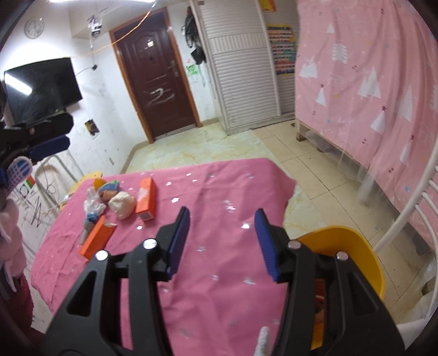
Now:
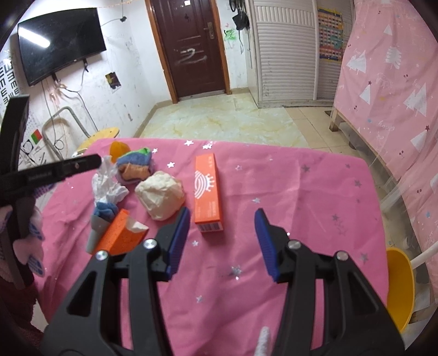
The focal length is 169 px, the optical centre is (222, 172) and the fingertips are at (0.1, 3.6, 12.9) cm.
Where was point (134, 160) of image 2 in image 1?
[108, 188]
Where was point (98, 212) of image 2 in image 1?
[87, 219]
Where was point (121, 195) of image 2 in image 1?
[101, 209]
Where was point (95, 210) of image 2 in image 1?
[86, 218]
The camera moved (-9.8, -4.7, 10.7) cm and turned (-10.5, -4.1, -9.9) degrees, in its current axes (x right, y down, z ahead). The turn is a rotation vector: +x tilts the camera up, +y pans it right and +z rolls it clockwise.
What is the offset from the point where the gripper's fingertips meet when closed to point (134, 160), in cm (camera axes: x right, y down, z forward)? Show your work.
Match in image 1: (108, 188)
Lens distortion: noticeable, but triangulation still works here
Without the rotation = (108, 188) rotated by (10.5, 4.1, 9.9) degrees = (125, 139)
Shift in y = 139 - 160 = -21 px
Pixels from centre = 139 - 172 = -33 px
Depth = (focal length * move down - pixels from centre * move ahead) / shift = (169 * (-4.7) - (-33) * 10.7) / (-21) = (-794.3 - (-353.1)) / (-21) = -441.2 / (-21) = 21.0 cm
Right of the camera ~ -12.2 cm
Down from the camera ~ -1.7 cm
From the fingertips = (right, down, depth) - fingertips = (-12.2, -1.7, 21.0) - (0.1, 3.6, 12.9) = (-12.3, -5.3, 8.1) cm
Would closing now pinch that exact spot? no
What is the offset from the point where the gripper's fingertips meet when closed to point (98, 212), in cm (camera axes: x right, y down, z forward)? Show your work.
Match in image 1: (87, 219)
Lens distortion: noticeable, but triangulation still works here
Without the rotation = (87, 219) rotated by (10.5, 4.1, 9.9) degrees = (105, 165)
Shift in y = 165 - 212 = -47 px
Pixels from centre = 165 - 172 = -7 px
Depth = (focal length * move down - pixels from centre * move ahead) / shift = (169 * (-4.7) - (-7) * 10.7) / (-47) = (-794.3 - (-74.9)) / (-47) = -719.4 / (-47) = 15.3 cm
Right of the camera ~ -14.4 cm
Down from the camera ~ 4.6 cm
From the fingertips = (right, down, depth) - fingertips = (-14.4, 4.6, 15.3) - (0.1, 3.6, 12.9) = (-14.5, 1.0, 2.4) cm
Would closing now pinch that exact spot? no
